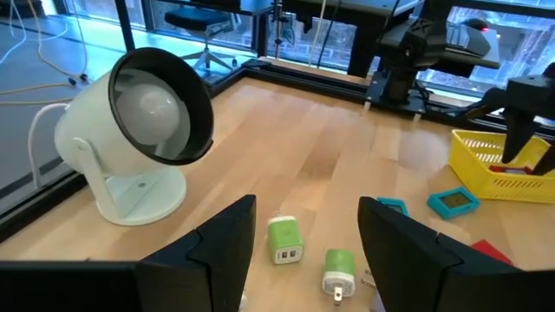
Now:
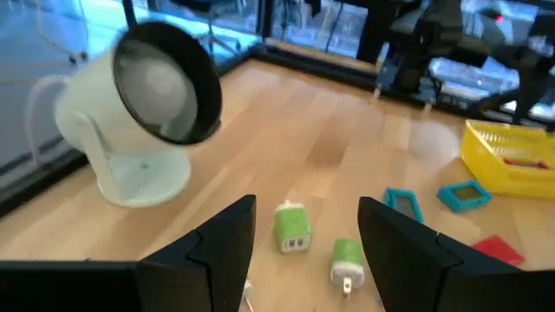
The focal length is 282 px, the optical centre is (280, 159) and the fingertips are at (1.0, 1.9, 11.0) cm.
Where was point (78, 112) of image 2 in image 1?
[77, 137]
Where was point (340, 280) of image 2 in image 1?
[331, 289]
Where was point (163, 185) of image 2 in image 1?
[159, 203]
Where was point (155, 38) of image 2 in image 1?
[149, 64]
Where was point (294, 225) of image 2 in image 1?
[287, 237]
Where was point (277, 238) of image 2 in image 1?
[270, 250]
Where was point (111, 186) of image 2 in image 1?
[109, 206]
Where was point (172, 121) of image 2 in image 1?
[166, 141]
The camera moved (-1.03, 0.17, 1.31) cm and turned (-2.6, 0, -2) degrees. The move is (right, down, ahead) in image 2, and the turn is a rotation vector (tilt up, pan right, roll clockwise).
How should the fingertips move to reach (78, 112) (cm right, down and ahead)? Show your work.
Match in image 1: (77, 137)
Lens distortion: small
With the camera's turn undone = (77, 137) rotated by (2.6, 0, 2) degrees = (77, 117)
Parallax in y = 117 − 112 = 5 px, too small to triangulate
Estimated depth ≈ 23.3 cm
Right of the camera ≈ -16.9 cm
Down from the camera ≈ -3.9 cm
Offset = (right, down, depth) − fingertips = (-16.9, -3.9, 23.3) − (1.0, 1.9, 11.0) = (-17.9, -5.8, 12.3) cm
Is that point where the fingertips would close? no
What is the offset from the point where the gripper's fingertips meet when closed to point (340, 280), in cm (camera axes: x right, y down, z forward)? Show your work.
Match in image 1: (331, 289)
Lens distortion: small
With the camera's turn undone = (331, 289) rotated by (2.6, 0, 2) degrees = (326, 275)
Parallax in x = 326 − 340 = -14 px
Pixels from centre = 326 − 280 = 46 px
Depth = (focal length × move right − pixels from centre × move ahead) / parallax = (282 × (-1.03) − 46 × 1.31) / (-14) = (-290.46 − 60.26) / (-14) = -350.72 / (-14) = 25.1 cm
Right of the camera ≈ 5.4 cm
Down from the camera ≈ 10.9 cm
Offset = (right, down, depth) − fingertips = (5.4, 10.9, 25.1) − (1.0, 1.9, 11.0) = (4.4, 9.0, 14.1) cm
Is that point where the fingertips would close? no
